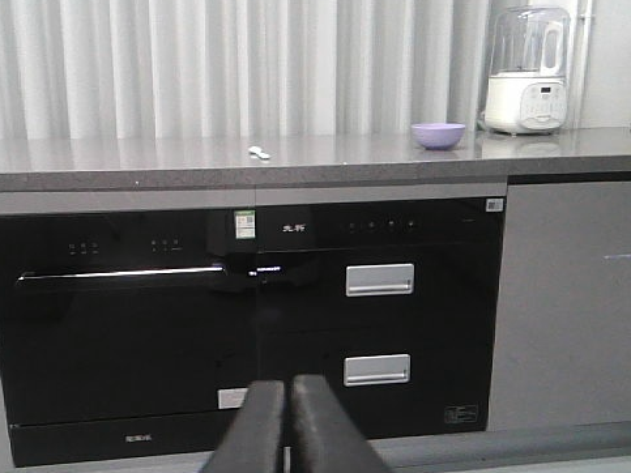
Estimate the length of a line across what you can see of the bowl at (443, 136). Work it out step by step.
Real size ≈ 11.0 cm
Edge pixels: (414, 136), (461, 136)
Apparent size = 461 − 414 = 47 px
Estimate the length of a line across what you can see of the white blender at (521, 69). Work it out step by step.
Real size ≈ 21.2 cm
Edge pixels: (490, 69), (564, 71)
Apparent size = √((564 − 490)² + (71 − 69)²) = 74 px
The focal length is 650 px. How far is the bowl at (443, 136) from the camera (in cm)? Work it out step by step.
Distance = focal length × real size / apparent size = 650 × 11.0 / 47 = 152.1 cm
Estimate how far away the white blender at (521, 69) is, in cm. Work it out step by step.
Distance = focal length × real size / apparent size = 650 × 21.2 / 74 = 186.2 cm
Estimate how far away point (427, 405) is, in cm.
161.7
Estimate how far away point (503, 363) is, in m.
1.61
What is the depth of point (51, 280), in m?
1.41
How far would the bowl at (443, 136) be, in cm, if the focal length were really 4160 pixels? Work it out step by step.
Distance = focal length × real size / apparent size = 4160 × 11.0 / 47 = 973.6 cm
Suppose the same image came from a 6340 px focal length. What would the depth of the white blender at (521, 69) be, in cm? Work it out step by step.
Distance = focal length × real size / apparent size = 6340 × 21.2 / 74 = 1816.3 cm
